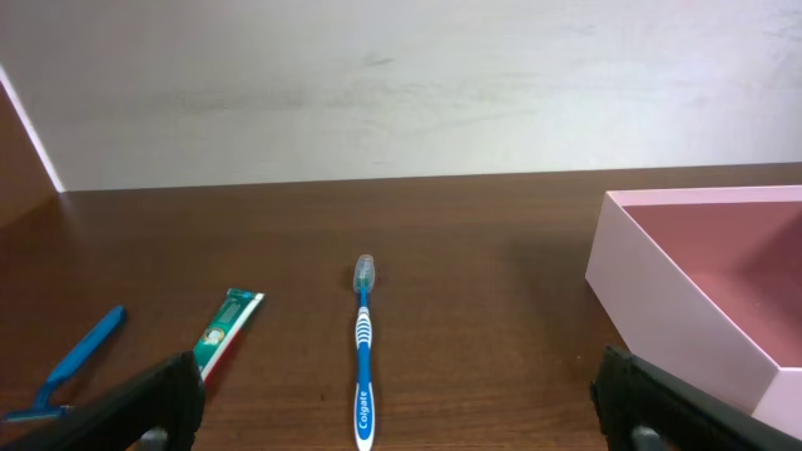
distance from fingertips to the blue razor at (x=73, y=365)? (Unit: centimeters) Answer in JSON.

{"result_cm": 33.8}

distance from fingertips to the toothpaste tube at (x=226, y=328)? (Unit: centimeters) Answer in JSON.

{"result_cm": 28.4}

distance from fingertips to the blue toothbrush at (x=364, y=355)? (Unit: centimeters) Answer in JSON.

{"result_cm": 22.6}

